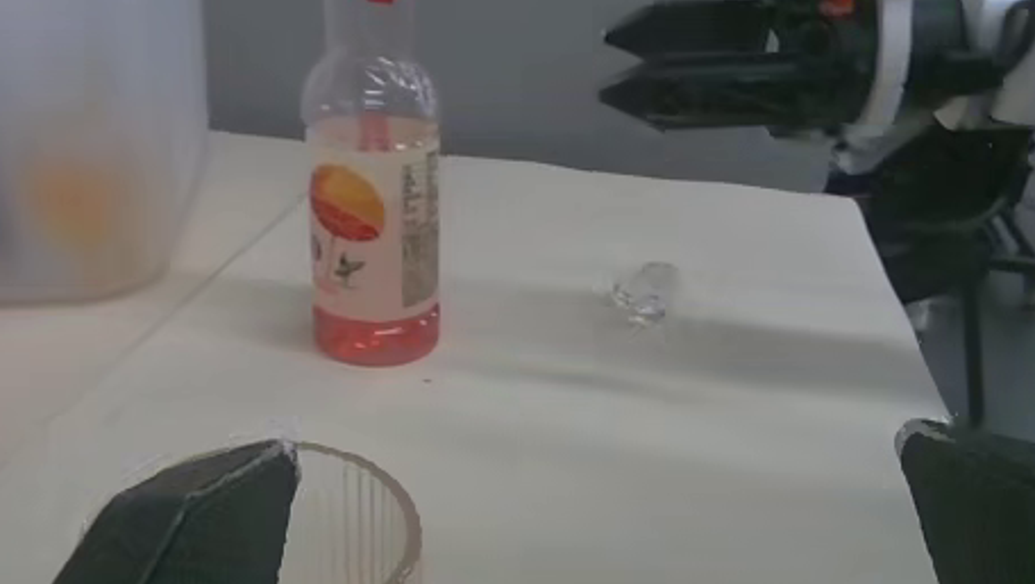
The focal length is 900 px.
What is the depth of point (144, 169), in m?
0.455
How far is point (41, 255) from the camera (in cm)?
44.5
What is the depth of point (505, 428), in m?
0.393
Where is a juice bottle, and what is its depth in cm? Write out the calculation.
Pixel: (371, 107)
Opposite edges: (307, 135), (437, 134)
Apparent span = sqrt((437 - 307)^2 + (135 - 134)^2) = 130 px
Real span: about 5.7 cm
Depth = focal length * real span / apparent span = 900 * 5.7 / 130 = 39.5 cm
